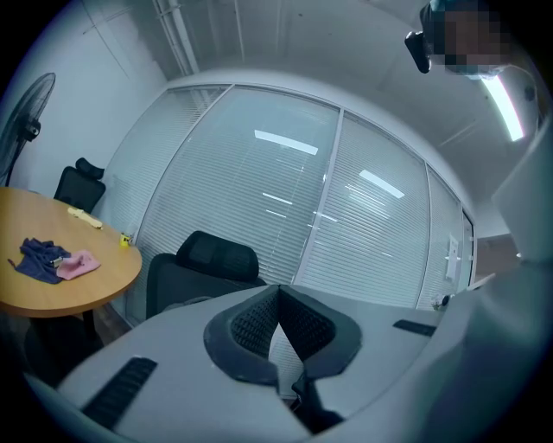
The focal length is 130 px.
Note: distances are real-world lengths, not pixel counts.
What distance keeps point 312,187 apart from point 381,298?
2.816 feet

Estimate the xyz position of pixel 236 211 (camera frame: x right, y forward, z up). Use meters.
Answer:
(-0.226, 0.708, 0.050)

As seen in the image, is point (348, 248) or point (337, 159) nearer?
point (348, 248)

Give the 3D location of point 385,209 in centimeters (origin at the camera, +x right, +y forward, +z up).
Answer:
(75.6, 75.1, 7.4)

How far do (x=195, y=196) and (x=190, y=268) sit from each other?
0.45 m

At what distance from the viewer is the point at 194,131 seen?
2.596ft

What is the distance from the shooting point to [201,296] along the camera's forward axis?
42.3 cm

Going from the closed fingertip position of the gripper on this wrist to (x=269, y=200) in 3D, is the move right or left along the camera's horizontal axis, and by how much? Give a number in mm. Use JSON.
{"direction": "left", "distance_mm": 52}

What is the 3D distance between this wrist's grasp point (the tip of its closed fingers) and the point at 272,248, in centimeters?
58.4

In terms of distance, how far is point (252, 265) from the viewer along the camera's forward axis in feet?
1.88

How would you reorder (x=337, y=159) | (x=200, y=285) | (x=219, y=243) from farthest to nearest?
(x=337, y=159)
(x=219, y=243)
(x=200, y=285)

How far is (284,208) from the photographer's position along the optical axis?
72.9cm

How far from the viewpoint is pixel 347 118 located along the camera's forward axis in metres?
0.89

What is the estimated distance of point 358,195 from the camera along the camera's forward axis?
0.76 m

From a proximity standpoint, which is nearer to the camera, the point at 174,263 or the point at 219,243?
the point at 174,263

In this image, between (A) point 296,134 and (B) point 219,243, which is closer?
(B) point 219,243

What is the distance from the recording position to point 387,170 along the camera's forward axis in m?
0.81

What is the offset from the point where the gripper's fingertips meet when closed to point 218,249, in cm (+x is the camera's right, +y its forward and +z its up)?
(-26.3, 42.2, -7.3)

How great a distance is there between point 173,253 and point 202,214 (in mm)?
296

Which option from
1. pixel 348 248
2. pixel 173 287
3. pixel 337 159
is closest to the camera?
pixel 173 287

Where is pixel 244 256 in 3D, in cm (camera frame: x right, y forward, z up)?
(-14.7, 57.8, -16.6)

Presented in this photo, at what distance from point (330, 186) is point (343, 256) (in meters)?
0.43

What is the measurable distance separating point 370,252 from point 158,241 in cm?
131.1

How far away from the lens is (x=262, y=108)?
868 millimetres

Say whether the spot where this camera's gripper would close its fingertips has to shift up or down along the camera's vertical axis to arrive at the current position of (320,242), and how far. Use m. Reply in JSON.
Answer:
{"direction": "down", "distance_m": 0.069}

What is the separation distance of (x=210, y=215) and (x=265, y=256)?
38.6 centimetres

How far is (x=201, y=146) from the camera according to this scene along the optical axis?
0.77 meters
